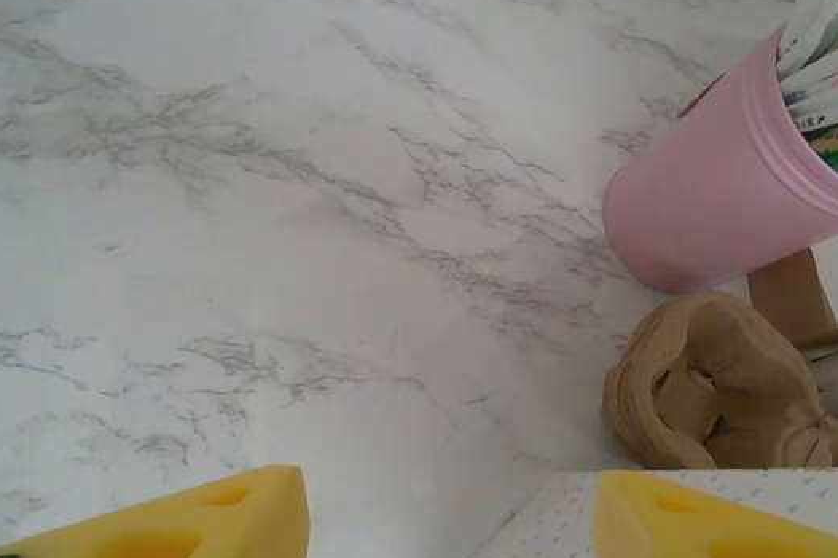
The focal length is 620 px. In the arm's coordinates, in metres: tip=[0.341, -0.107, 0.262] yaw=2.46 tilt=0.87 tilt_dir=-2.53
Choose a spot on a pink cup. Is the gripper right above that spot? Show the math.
Pink cup: at (730, 193)
Where the gripper would land: (308, 507)
Offset right in the picture ~ 0.196 m
Offset up in the picture ~ 0.159 m
Picture right, in the arm's axes = (cos(yaw), sin(yaw)) = (cos(2.46), sin(2.46)) = (-0.777, 0.630)
Picture up, in the arm's axes = (-sin(yaw), cos(yaw)) = (-0.630, -0.777)
Move = offset right * picture right + offset up * picture up = 0.196 * (-0.777, 0.630) + 0.159 * (-0.630, -0.777) = (-0.252, 0.000) m
Target = tip + move = (0.341, -0.107) + (-0.252, 0.000) = (0.089, -0.107) m
Distance to move = sqrt((-0.252)**2 + 0.000**2) = 0.252 m
Lined up (within 0.02 m)? 0.252 >= 0.02, so no
